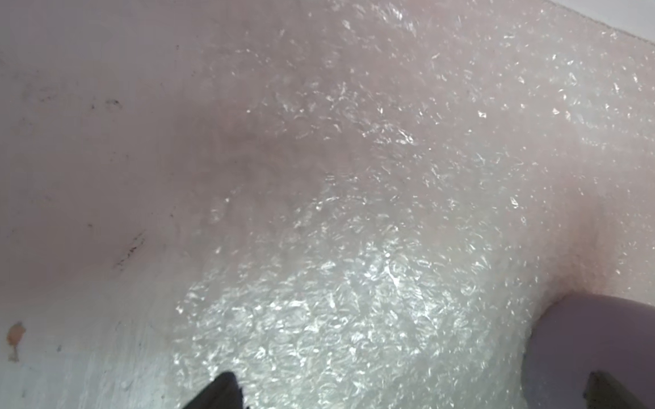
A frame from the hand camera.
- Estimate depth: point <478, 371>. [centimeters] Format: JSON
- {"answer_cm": 18.2}
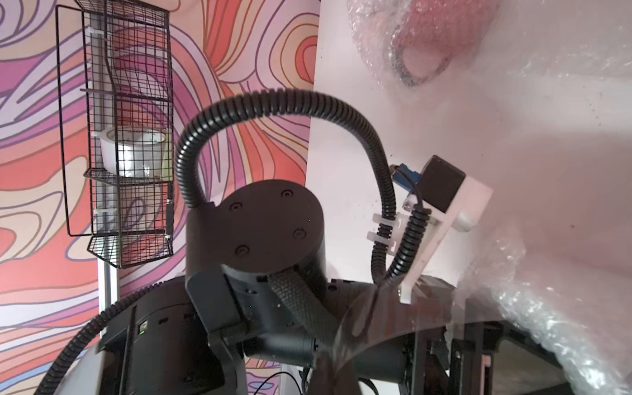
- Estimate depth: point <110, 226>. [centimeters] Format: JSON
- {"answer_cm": 56.8}
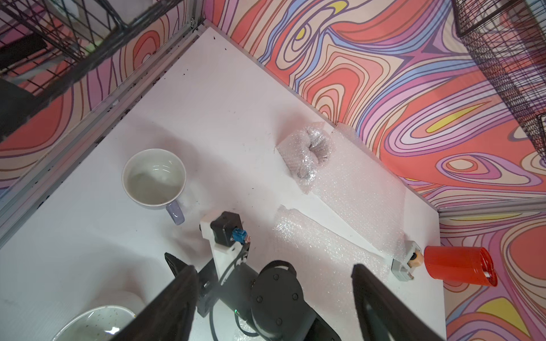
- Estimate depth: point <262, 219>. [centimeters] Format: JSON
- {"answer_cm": 44.9}
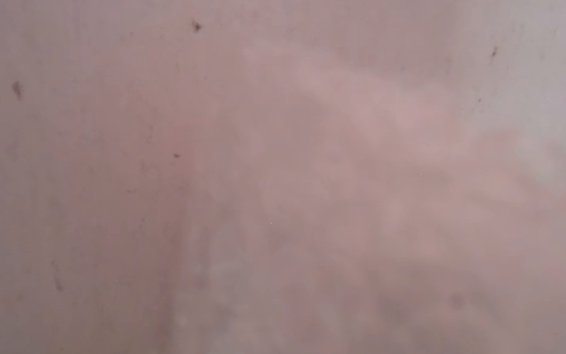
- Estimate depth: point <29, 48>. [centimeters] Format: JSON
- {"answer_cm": 6.7}
